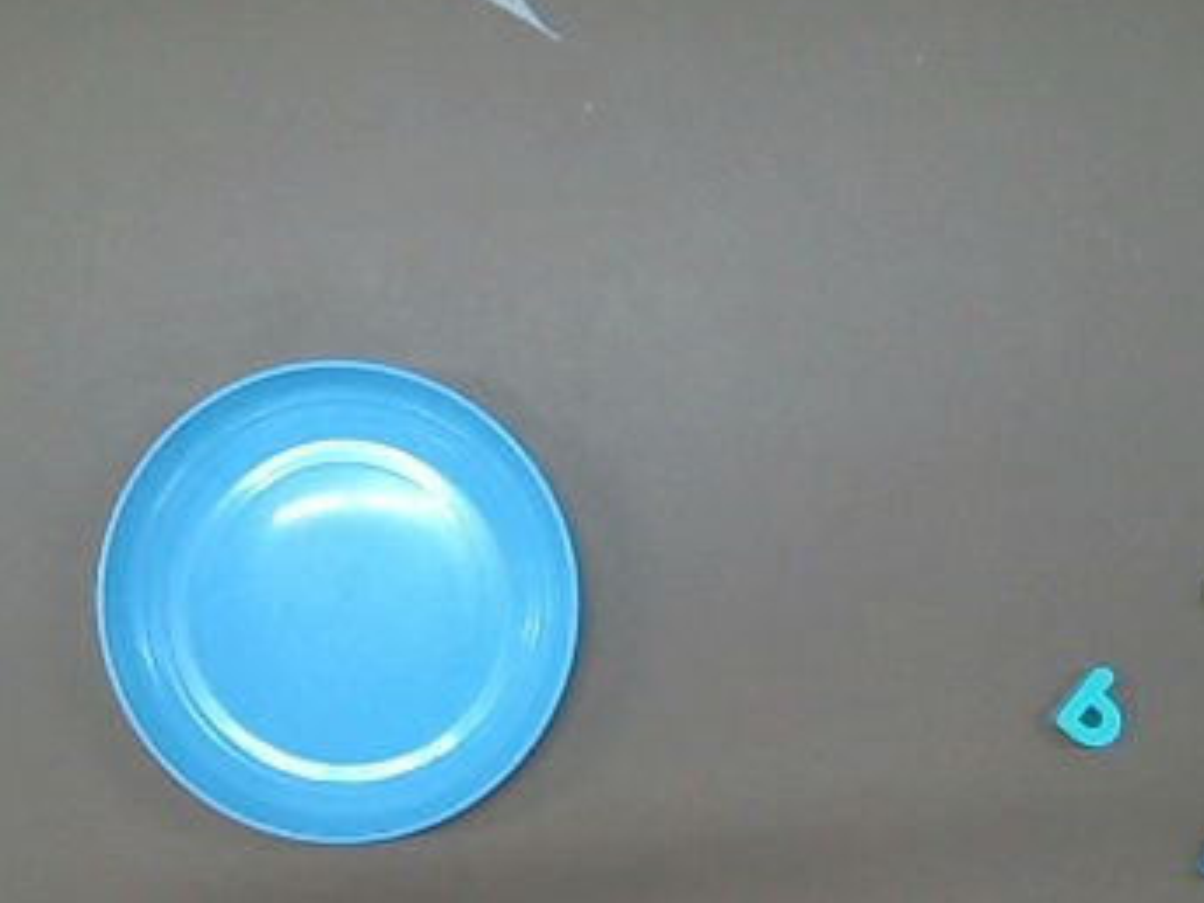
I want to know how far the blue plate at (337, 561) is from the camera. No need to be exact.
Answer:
It's about 22 in away.
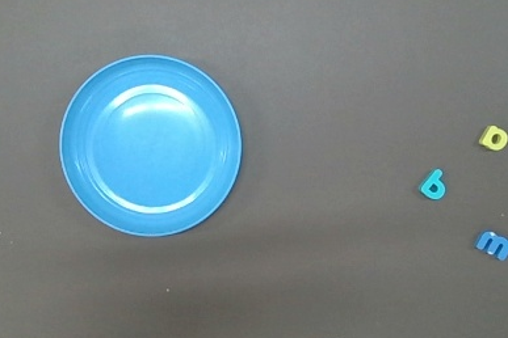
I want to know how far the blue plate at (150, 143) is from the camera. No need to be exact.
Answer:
It's about 22 in away.
